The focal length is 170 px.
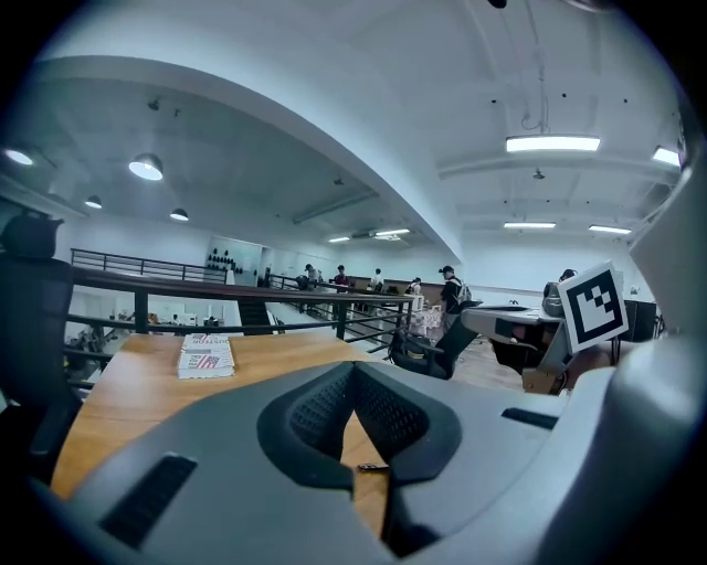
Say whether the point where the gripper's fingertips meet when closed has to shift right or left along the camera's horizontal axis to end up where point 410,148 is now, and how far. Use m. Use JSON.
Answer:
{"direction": "right", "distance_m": 0.828}

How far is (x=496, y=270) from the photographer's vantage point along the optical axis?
4372mm

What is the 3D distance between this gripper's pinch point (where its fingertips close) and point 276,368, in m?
0.55

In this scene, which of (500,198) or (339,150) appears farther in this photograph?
(500,198)

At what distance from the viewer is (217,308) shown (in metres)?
4.29

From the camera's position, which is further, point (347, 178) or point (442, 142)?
point (347, 178)

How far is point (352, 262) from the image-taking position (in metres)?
6.77

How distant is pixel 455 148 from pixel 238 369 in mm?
4045

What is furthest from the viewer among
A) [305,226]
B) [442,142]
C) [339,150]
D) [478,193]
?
[305,226]

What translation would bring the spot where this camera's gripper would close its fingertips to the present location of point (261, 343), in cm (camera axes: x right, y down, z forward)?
(-42.5, 23.0, 55.7)

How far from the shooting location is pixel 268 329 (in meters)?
0.91

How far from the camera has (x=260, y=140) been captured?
2492mm

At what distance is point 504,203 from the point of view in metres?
3.32

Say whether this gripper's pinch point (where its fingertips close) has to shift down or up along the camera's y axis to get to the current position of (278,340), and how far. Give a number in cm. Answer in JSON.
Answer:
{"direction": "down", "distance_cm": 23.9}

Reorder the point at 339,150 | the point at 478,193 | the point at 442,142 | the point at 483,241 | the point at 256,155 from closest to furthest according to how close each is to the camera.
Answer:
1. the point at 339,150
2. the point at 442,142
3. the point at 256,155
4. the point at 478,193
5. the point at 483,241

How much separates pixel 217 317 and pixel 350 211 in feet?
18.05

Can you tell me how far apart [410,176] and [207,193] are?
6084mm

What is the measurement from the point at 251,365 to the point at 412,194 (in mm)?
2525

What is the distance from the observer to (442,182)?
125.45 inches

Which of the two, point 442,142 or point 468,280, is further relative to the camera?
point 468,280

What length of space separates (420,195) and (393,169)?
0.78 m

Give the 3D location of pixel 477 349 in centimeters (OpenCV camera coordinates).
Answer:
(312.2, 174.8, 351.7)

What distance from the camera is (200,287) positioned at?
63.1 centimetres

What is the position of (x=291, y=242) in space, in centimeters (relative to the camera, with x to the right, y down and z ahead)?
(-243.8, -147.9, 611.3)

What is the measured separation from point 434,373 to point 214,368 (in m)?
1.61

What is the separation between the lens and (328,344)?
0.81 m

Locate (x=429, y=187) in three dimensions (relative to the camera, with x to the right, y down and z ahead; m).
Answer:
(1.326, -1.672, 2.614)
